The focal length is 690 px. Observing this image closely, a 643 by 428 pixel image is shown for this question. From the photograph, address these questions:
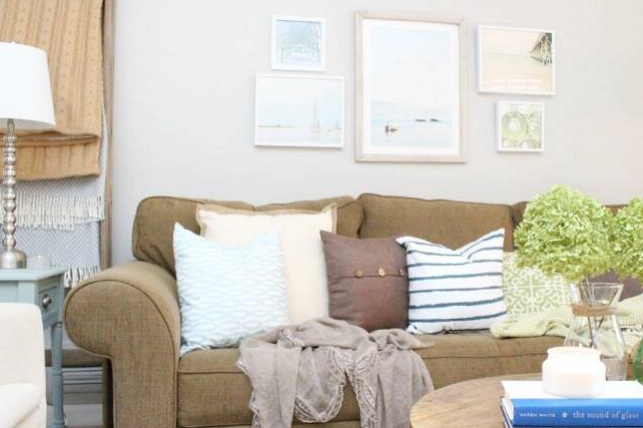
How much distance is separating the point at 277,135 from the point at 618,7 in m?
1.80

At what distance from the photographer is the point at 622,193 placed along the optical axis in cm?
331

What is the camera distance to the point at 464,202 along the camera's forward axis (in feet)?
9.17

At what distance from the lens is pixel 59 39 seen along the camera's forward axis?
2826 millimetres

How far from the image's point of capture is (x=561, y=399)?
3.30 ft

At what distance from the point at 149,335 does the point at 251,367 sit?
0.93 ft

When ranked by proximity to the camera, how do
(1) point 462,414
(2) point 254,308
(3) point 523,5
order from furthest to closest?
(3) point 523,5 > (2) point 254,308 > (1) point 462,414

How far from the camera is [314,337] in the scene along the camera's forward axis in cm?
204

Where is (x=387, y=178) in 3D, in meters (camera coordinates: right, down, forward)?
(0.30, -0.16, 3.13)

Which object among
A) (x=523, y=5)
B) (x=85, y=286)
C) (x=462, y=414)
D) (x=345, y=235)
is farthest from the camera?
(x=523, y=5)

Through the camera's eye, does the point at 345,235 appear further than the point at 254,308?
Yes

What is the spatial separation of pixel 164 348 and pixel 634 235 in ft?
3.89

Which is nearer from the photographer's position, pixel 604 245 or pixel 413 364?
pixel 604 245

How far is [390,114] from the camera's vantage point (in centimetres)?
312

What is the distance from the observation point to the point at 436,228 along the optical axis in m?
2.68

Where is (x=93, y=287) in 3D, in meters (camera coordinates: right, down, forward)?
(-0.59, 0.19, 1.82)

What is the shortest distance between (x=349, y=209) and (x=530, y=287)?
75 cm

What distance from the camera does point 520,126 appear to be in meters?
3.22

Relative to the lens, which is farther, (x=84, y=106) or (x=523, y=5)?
(x=523, y=5)

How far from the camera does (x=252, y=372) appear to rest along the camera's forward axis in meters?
1.85

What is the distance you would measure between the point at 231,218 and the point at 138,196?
0.66 meters

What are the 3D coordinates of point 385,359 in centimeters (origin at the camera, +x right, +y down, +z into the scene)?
(18, 41, 194)

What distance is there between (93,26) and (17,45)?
0.47 metres
